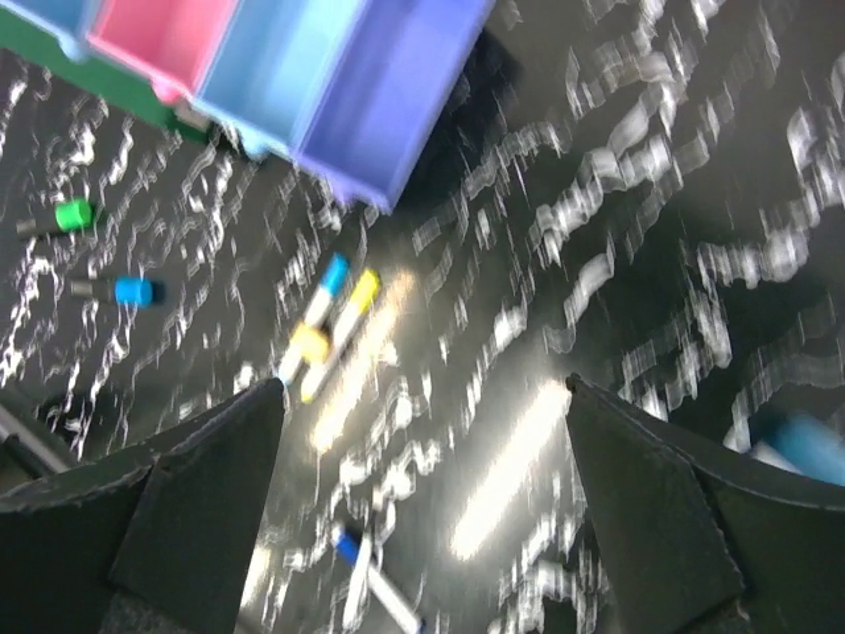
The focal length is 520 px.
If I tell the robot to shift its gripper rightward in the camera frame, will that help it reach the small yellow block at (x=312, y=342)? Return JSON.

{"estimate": "no"}

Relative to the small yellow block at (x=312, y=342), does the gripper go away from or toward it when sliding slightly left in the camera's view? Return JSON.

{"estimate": "toward"}

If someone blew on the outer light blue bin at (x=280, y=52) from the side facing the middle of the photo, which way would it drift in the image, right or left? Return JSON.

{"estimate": "left"}

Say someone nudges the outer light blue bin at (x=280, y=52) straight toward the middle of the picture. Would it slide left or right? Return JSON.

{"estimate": "right"}

